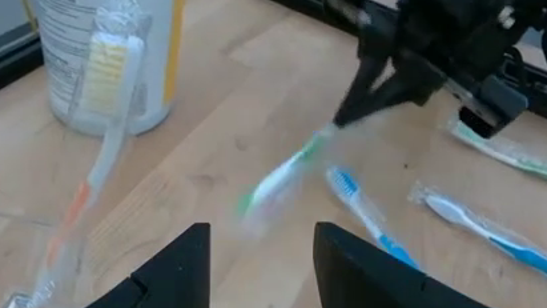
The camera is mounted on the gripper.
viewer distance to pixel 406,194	38 cm
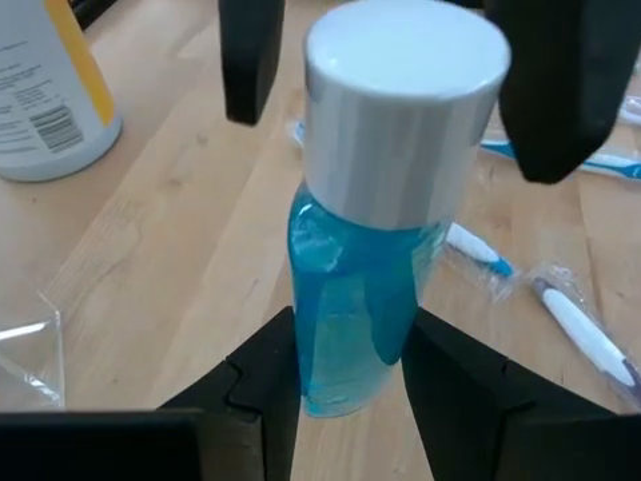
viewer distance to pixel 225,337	24 cm
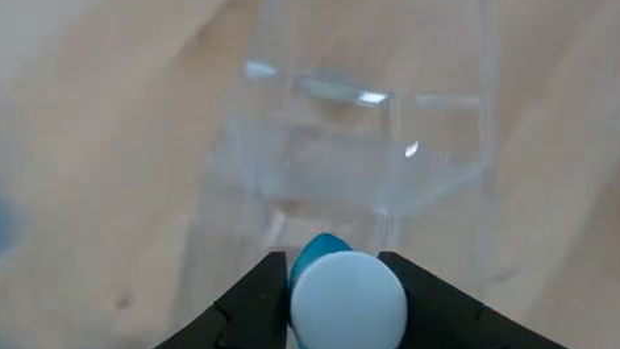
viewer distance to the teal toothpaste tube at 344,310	8 cm
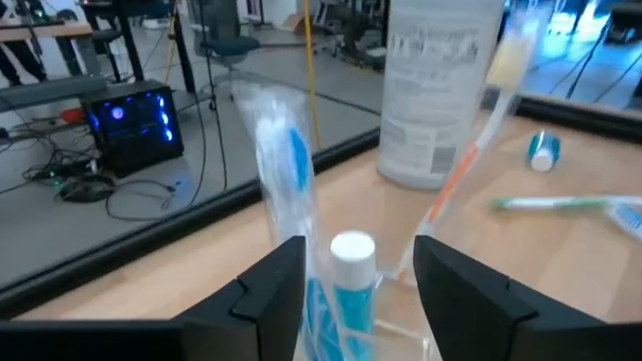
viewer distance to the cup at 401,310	25 cm
